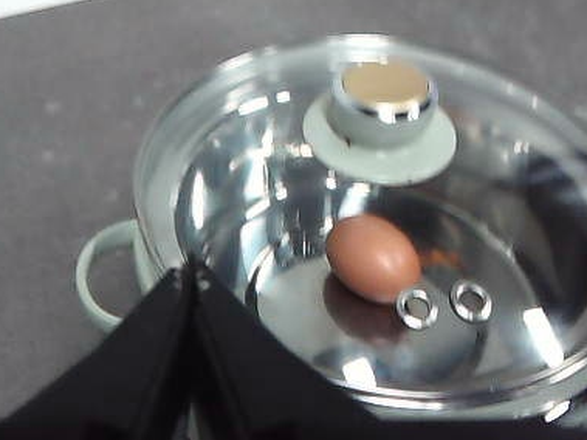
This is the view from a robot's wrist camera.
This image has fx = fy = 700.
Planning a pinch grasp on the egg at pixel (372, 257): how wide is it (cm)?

Probably around 5 cm.

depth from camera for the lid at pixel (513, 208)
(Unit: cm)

Its depth is about 39 cm.

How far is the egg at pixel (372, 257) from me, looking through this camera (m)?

0.39 m.

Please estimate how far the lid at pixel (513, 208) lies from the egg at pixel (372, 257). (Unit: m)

Somewhere around 0.08 m.

